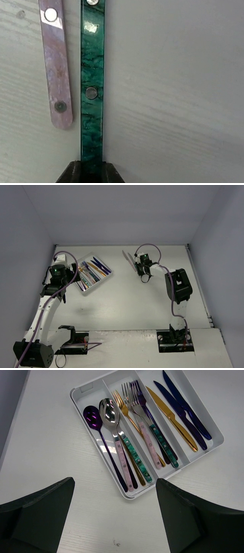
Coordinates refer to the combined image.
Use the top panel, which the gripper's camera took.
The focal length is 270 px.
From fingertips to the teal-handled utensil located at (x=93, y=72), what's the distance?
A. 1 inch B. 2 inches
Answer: B
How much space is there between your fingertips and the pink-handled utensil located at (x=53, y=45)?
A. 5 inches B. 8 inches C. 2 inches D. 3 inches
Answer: D
